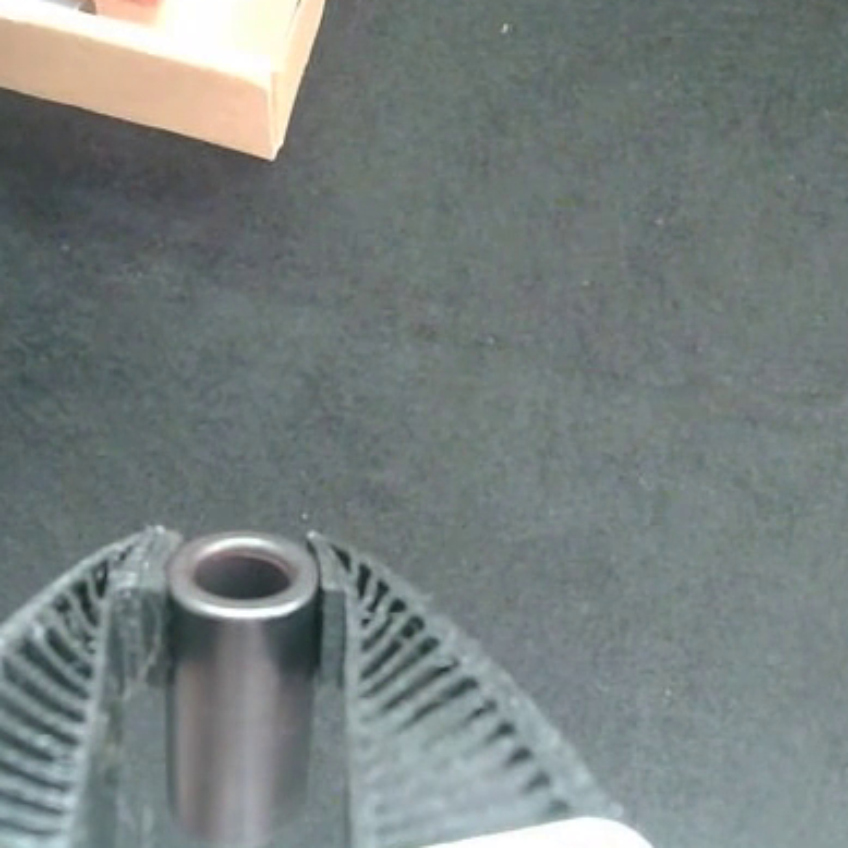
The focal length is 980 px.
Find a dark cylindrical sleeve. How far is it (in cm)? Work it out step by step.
Position in the image: (234, 705)
Opposite edges: (168, 691), (314, 690)
Span in pixels = sqrt((314 - 168)**2 + (691 - 690)**2) = 146 px
Real span ~ 1.8 cm
Depth = focal length * real span / span in pixels = 980 * 1.8 / 146 = 12.1 cm
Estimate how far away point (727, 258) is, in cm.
24.5
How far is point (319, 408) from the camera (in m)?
0.239
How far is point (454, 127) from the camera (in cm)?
25.1
